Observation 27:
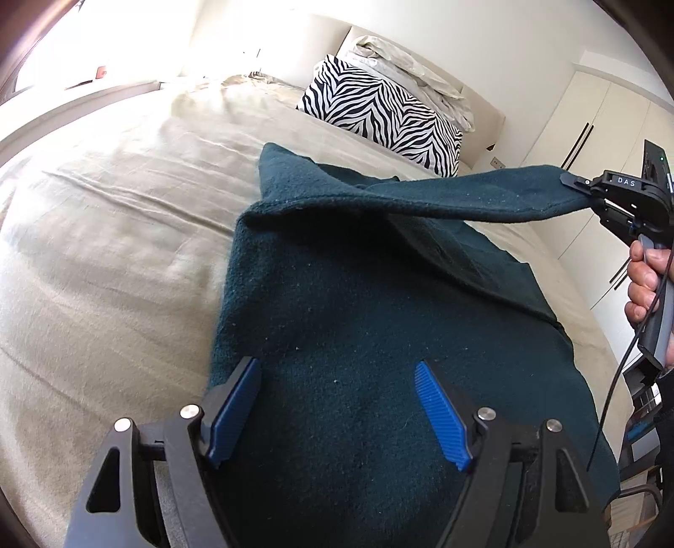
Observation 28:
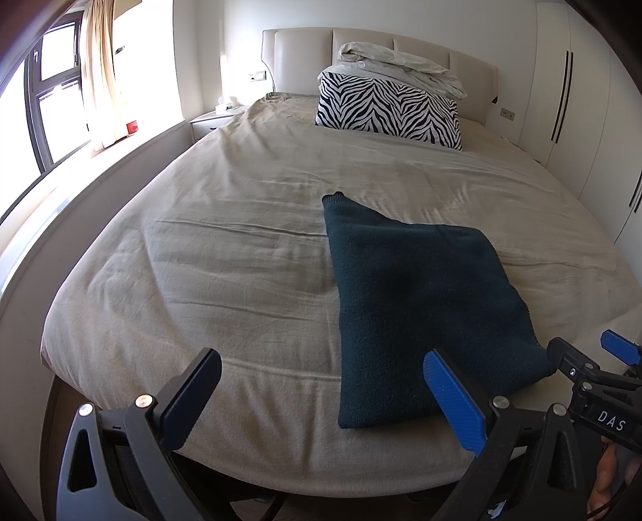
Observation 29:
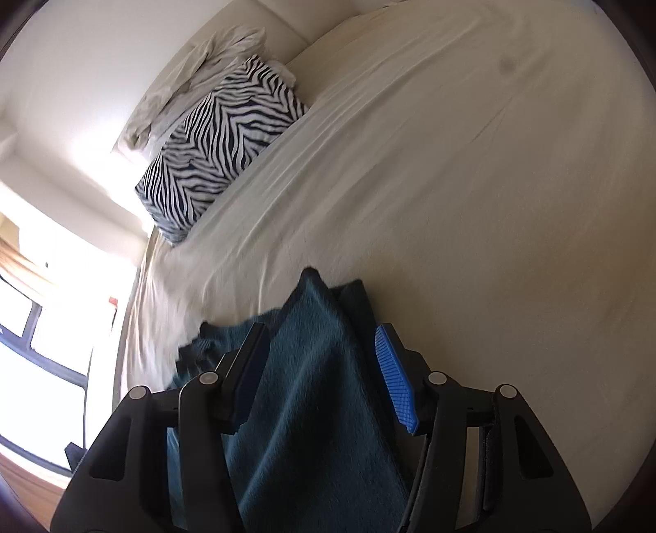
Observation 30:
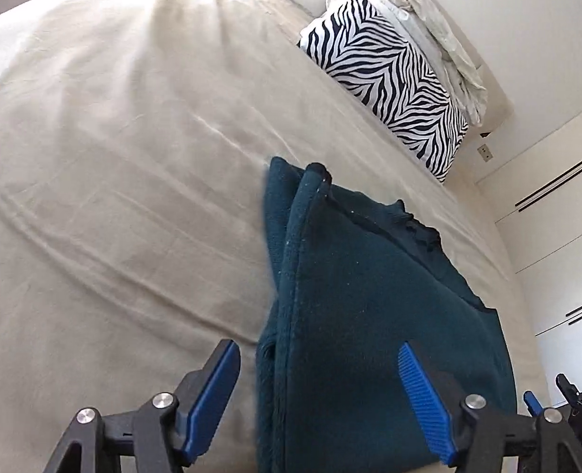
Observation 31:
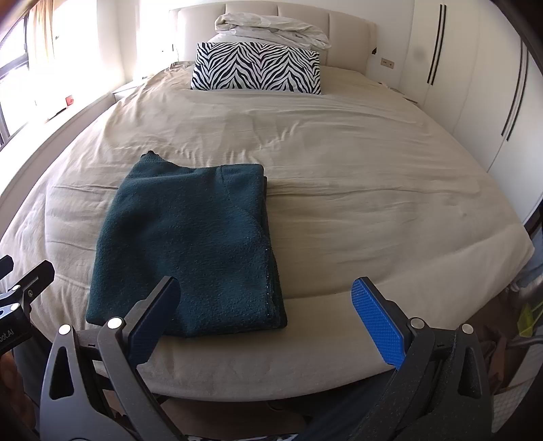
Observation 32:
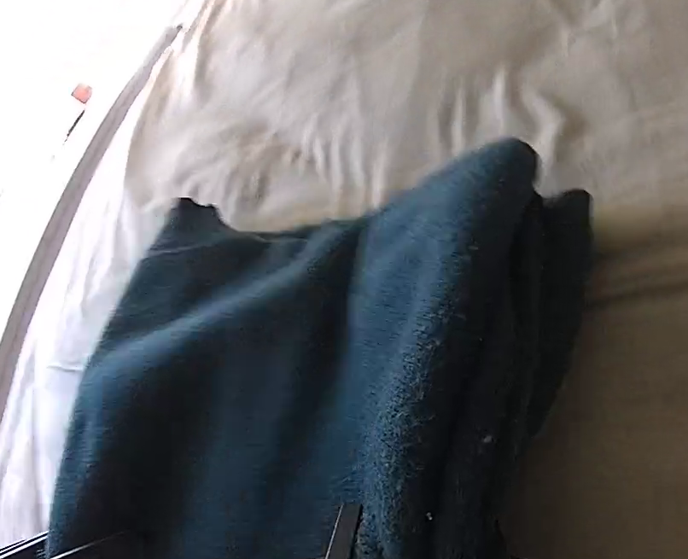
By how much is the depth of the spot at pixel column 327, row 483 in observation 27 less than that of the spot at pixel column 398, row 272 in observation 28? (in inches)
5.9
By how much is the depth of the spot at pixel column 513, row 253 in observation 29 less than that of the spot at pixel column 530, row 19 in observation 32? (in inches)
6.2
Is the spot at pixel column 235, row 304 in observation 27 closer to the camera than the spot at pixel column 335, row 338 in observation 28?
Yes.
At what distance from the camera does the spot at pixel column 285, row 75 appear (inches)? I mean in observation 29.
22.5
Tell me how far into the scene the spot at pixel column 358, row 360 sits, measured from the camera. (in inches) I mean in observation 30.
7.1
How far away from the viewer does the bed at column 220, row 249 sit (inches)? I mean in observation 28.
12.3
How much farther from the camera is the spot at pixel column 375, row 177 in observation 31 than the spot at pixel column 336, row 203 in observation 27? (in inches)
11.9
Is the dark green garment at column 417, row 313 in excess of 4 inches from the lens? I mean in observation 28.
Yes.
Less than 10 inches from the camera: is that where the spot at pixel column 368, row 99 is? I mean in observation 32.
No.
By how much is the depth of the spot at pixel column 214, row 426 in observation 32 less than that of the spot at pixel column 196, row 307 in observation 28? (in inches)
2.0
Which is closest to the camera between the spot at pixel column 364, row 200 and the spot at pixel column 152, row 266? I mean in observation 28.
spot at pixel column 152, row 266
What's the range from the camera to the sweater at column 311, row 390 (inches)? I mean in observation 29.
6.3
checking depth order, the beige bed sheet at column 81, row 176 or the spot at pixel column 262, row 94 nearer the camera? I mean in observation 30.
beige bed sheet at column 81, row 176
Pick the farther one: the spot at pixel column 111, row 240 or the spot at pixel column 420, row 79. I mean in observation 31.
spot at pixel column 420, row 79
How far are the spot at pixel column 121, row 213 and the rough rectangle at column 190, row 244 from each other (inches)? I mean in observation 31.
5.0
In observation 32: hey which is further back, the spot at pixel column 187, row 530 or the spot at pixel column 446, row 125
spot at pixel column 446, row 125
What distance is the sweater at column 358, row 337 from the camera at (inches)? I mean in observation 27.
6.0
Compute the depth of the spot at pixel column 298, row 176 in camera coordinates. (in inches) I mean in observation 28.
18.3
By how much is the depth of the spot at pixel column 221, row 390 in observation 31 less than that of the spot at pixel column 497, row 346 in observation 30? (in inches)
7.7
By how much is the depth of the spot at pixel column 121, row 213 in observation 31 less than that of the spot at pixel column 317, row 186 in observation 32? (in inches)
3.1
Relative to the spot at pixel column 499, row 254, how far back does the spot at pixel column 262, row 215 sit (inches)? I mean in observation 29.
8.9
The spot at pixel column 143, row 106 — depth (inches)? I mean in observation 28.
47.4
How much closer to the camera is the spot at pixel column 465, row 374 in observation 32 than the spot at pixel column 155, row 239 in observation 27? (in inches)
0.8
